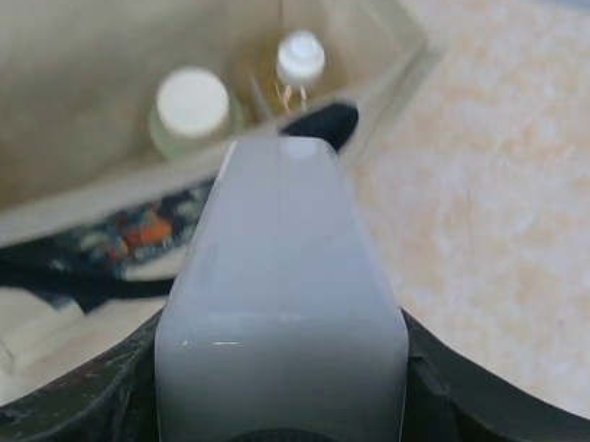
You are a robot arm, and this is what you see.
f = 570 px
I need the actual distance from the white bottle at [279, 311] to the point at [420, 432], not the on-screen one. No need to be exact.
0.03 m

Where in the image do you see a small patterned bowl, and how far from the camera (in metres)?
Small patterned bowl not visible

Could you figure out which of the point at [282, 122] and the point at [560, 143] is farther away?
The point at [560, 143]

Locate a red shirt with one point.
Not in the image

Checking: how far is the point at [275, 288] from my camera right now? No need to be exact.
0.11 m

